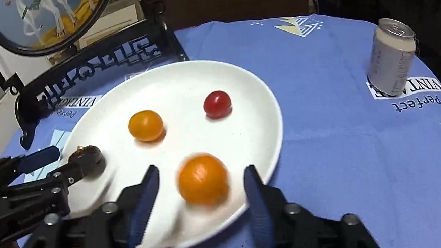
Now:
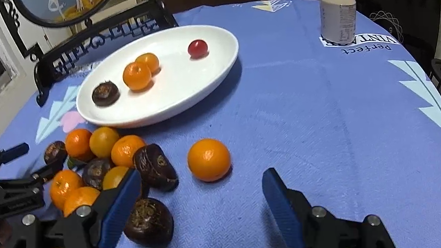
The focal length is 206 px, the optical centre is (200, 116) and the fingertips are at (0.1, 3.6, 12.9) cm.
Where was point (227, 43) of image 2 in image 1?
[259, 98]
